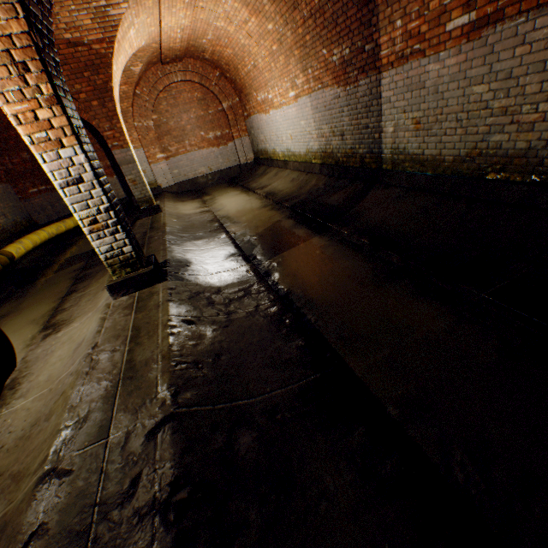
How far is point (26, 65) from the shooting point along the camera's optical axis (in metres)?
2.55

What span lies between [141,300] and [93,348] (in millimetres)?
805

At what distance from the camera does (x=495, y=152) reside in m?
3.45

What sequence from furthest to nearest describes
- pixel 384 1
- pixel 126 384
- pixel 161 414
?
pixel 384 1
pixel 126 384
pixel 161 414

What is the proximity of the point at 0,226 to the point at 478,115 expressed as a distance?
506 inches

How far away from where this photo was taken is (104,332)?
2990 millimetres

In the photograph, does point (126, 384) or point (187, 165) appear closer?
point (126, 384)

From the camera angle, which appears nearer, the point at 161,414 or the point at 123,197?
the point at 161,414

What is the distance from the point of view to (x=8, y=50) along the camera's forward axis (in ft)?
8.09

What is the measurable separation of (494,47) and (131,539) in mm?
5223

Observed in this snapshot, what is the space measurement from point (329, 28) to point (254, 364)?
6.18m

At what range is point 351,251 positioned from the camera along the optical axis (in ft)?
14.1

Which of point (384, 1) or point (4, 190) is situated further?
point (4, 190)

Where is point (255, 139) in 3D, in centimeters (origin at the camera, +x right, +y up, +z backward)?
(-80, 585, -1188)

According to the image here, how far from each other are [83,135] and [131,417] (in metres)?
3.07

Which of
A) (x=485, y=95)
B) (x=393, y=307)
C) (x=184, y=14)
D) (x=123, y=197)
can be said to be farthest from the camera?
(x=123, y=197)

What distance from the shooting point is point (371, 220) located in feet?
15.5

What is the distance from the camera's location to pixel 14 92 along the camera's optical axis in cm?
261

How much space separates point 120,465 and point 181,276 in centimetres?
269

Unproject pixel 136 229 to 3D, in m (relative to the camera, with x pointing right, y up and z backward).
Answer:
(-3.43, 1.10, -6.84)

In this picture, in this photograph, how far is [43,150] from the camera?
2867 millimetres

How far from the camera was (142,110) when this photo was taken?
10.8 m

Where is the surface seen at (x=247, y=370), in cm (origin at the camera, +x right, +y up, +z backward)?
(-23, -85, -243)
